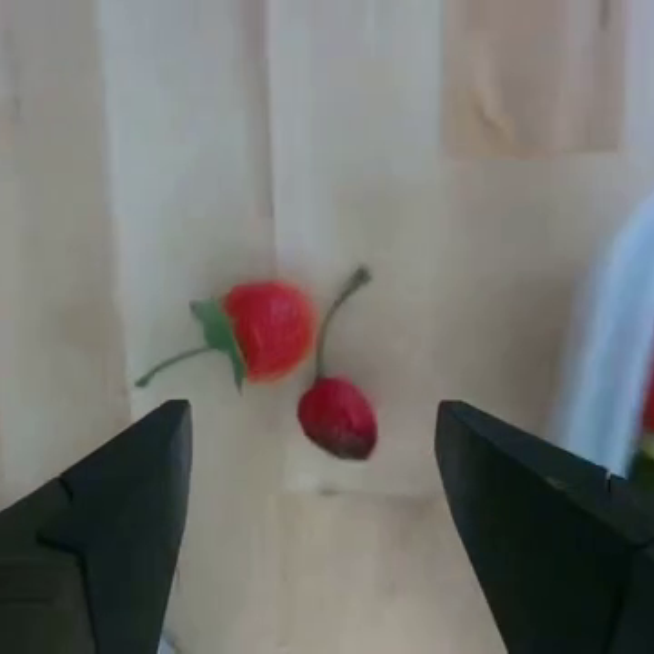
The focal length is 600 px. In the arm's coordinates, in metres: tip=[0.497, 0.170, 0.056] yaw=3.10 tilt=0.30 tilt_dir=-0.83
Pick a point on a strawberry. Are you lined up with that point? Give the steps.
Strawberry: pixel (267, 327)
Spot straight below the gripper: (356, 365)
Offset right in the image ≈ -0.021 m
Offset up in the image ≈ 0.012 m
Image right, in the arm's axes = (cos(yaw), sin(yaw)) = (cos(3.10), sin(3.10)) = (-0.999, 0.042)
Image up, in the arm's axes = (-sin(yaw), cos(yaw)) = (-0.042, -0.999)
Move = offset right × image right + offset up × image up = -0.021 × (-0.999, 0.042) + 0.012 × (-0.042, -0.999) = (0.020, -0.013) m
Goal = tip + move = (0.497, 0.170) + (0.020, -0.013) = (0.517, 0.157) m
Length of the move = √(0.020² + (-0.013)²) = 0.024 m
Lined up (within 0.02 m)? 0.024 ≥ 0.02, so no
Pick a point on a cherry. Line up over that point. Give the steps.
Cherry: pixel (335, 418)
Spot straight below the gripper: (356, 365)
Offset right in the image ≈ -0.005 m
Offset up in the image ≈ -0.011 m
Image right, in the arm's axes = (cos(yaw), sin(yaw)) = (cos(3.10), sin(3.10)) = (-0.999, 0.042)
Image up, in the arm's axes = (-sin(yaw), cos(yaw)) = (-0.042, -0.999)
Move = offset right × image right + offset up × image up = -0.005 × (-0.999, 0.042) + (-0.011) × (-0.042, -0.999) = (0.005, 0.011) m
Goal = tip + move = (0.497, 0.170) + (0.005, 0.011) = (0.502, 0.181) m
Length of the move = √(0.005² + 0.011²) = 0.012 m
Lined up before the move (within 0.02 m)? 0.012 < 0.02, so yes
